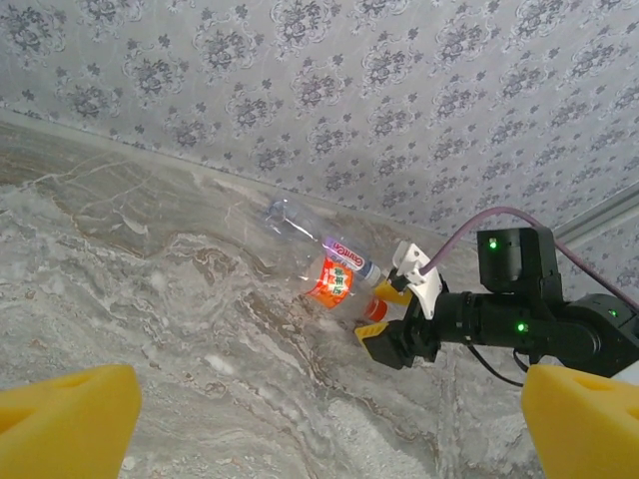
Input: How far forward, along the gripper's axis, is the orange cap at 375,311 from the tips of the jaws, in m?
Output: 0.360 m
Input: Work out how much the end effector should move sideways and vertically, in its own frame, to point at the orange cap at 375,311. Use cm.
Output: 6.3 cm to the right, 23.8 cm down
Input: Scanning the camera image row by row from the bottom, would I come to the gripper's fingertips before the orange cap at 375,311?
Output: yes
